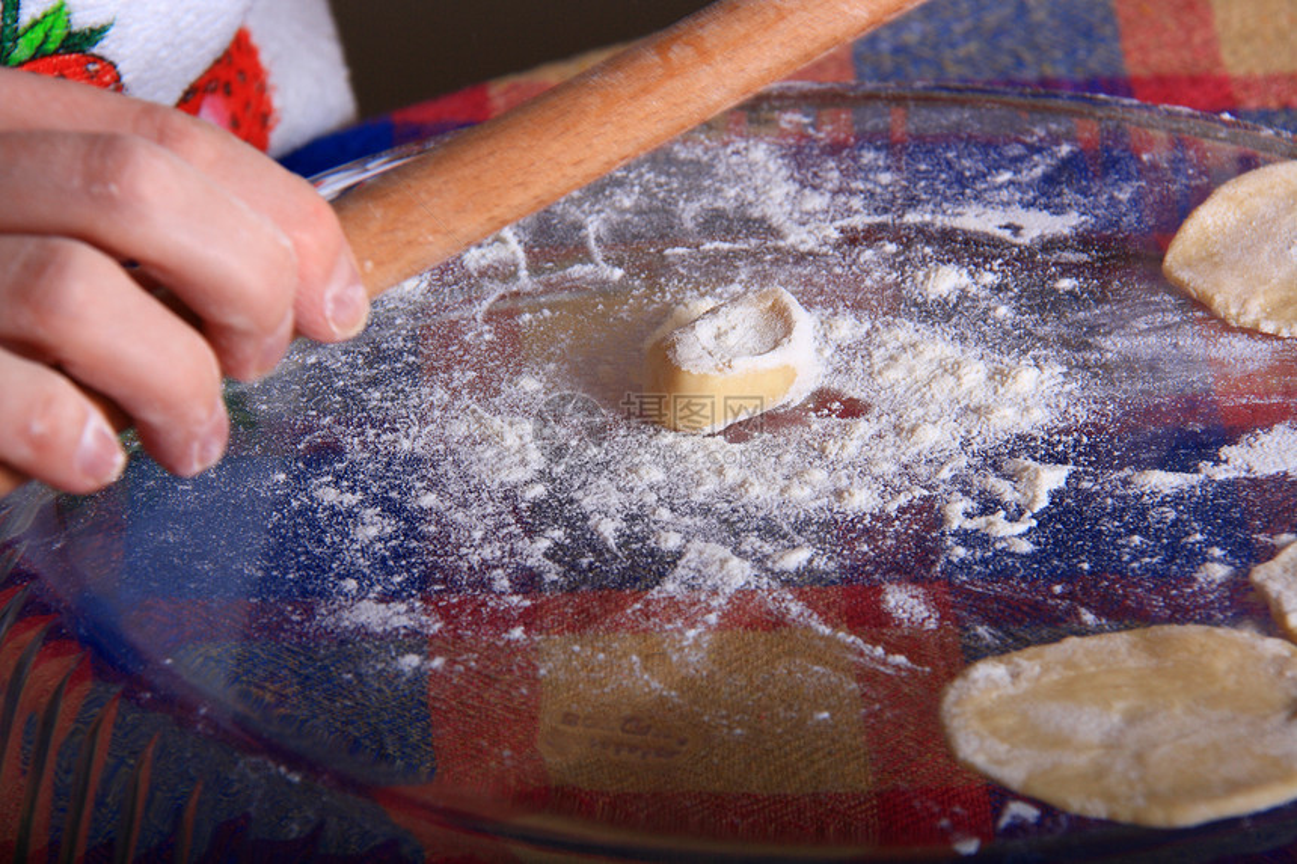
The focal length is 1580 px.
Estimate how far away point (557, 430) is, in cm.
25.6
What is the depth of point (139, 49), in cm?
31.5
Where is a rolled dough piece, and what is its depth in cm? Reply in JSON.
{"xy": [732, 362], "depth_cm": 25.0}
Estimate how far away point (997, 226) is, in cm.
29.1
